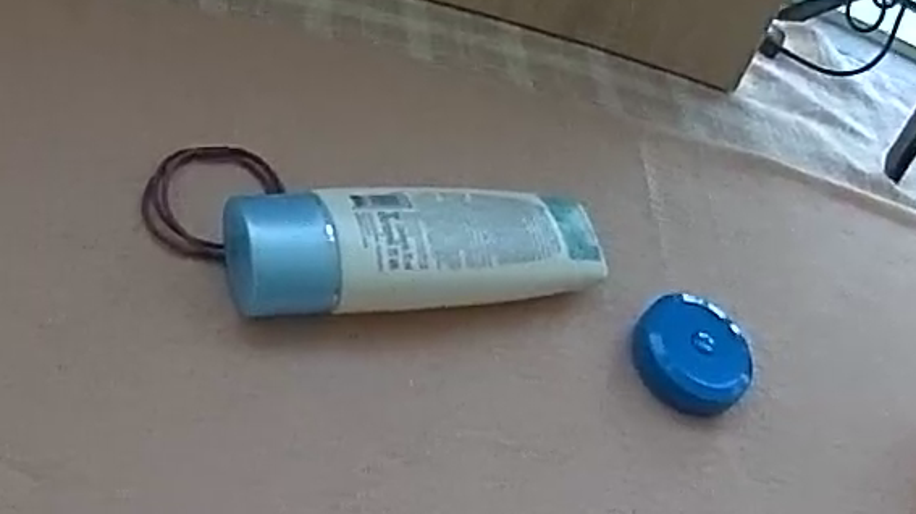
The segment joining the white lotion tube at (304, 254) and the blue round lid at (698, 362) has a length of 152 mm.
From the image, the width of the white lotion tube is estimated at 40 mm.
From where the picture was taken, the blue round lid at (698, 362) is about 349 mm away.
